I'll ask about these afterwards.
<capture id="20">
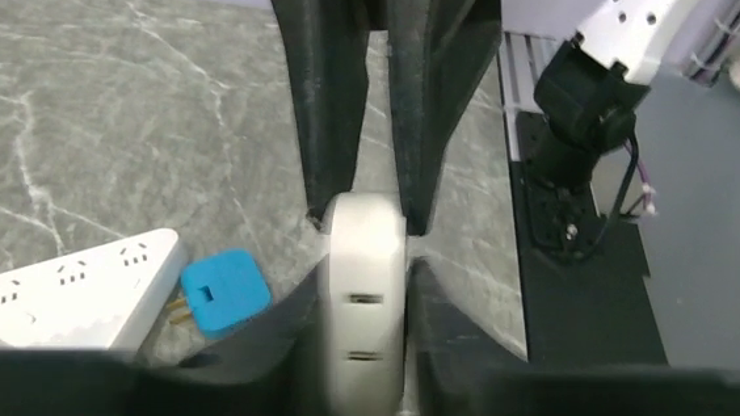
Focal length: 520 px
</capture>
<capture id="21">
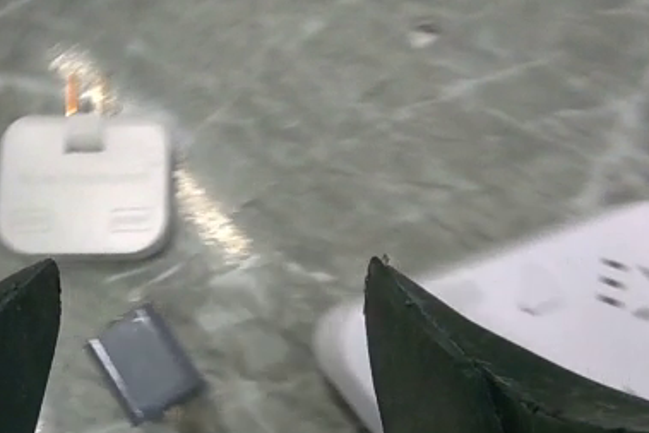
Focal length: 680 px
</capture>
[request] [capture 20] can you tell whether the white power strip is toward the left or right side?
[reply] left
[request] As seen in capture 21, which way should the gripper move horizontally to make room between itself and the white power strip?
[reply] left
